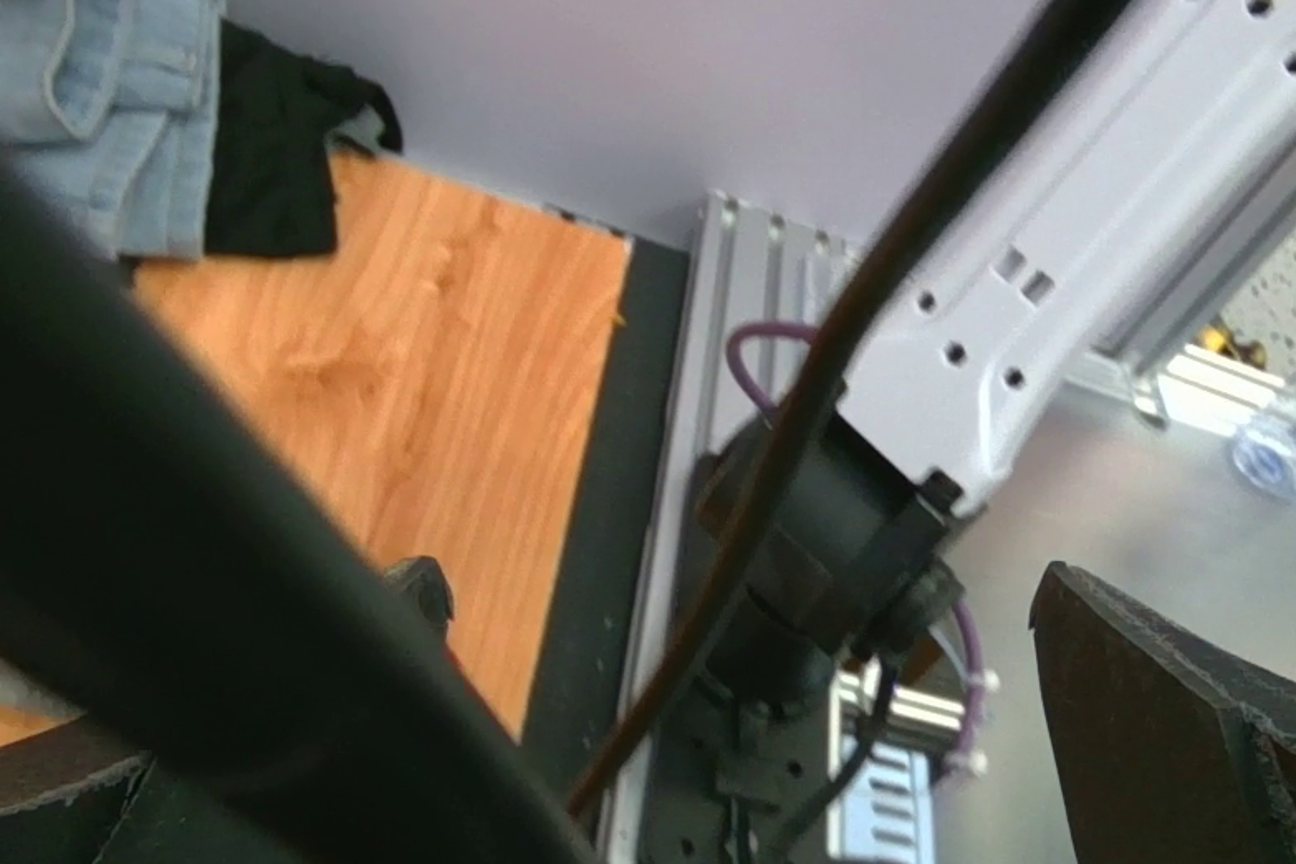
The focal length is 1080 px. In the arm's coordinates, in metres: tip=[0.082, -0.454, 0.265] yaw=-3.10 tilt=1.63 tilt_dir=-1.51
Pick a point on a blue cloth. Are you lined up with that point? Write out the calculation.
Blue cloth: pixel (70, 55)
Spot straight below the gripper: below the picture
Error right in the picture ≈ -0.239 m
Error up in the picture ≈ 0.337 m
Picture right, in the arm's axes = (cos(yaw), sin(yaw)) = (cos(-3.10), sin(-3.10)) = (-0.999, -0.042)
Picture up, in the arm's axes = (-sin(yaw), cos(yaw)) = (0.042, -0.999)
Move = error right × picture right + error up × picture up = -0.239 × (-0.999, -0.042) + 0.337 × (0.042, -0.999) = (0.253, -0.327) m
Goal = tip + move = (0.082, -0.454) + (0.253, -0.327) = (0.335, -0.781) m
Length of the move = √(0.253² + (-0.327)²) = 0.413 m
Lined up (within 0.02 m)? 0.413 ≥ 0.02, so no
